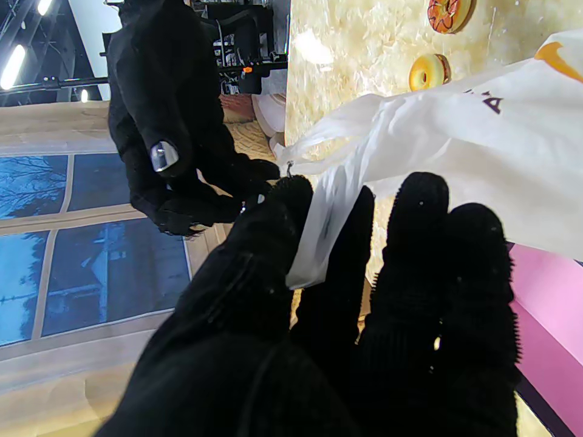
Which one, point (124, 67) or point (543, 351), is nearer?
point (124, 67)

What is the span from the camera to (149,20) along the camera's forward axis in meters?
0.191

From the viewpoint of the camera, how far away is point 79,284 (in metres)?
0.536

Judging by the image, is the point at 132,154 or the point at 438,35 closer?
the point at 132,154

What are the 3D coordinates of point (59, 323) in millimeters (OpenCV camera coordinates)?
(-342, 155, 480)

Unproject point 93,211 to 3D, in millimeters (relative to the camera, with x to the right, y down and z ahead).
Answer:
(-406, -14, 675)

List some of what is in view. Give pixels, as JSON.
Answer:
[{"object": "film", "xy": [321, 237]}]

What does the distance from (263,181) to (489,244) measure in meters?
0.191

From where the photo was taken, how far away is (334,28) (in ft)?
1.921

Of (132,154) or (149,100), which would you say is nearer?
(149,100)

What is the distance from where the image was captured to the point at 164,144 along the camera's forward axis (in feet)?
0.549

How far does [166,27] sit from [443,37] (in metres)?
0.308

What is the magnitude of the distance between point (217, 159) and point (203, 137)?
0.064 feet

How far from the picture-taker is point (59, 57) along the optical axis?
4.180m

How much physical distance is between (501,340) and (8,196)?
2.926 ft

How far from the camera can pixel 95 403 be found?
40.8 centimetres

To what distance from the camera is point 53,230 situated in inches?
24.23

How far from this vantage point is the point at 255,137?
1004mm
